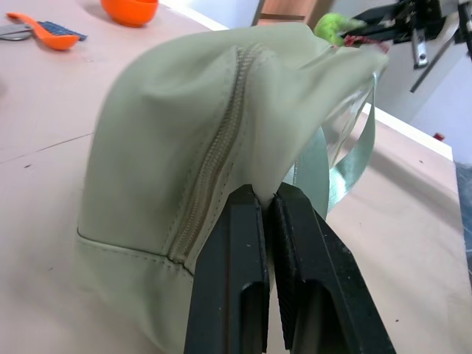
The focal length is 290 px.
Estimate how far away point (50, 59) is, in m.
0.35
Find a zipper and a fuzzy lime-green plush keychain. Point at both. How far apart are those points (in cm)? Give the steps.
Zipper: at (215, 158), depth ≈ 10.7 cm
Fuzzy lime-green plush keychain: at (333, 23), depth ≈ 31.6 cm
Gap in the image plane ≈ 19.7 cm
Depth gap = 31.6 - 10.7 = 20.9 cm
Total distance = √(gap in the image plane² + depth gap²) = √(19.7² + 20.9²) = 28.7 cm
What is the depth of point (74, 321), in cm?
15.2
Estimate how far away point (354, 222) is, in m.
0.31
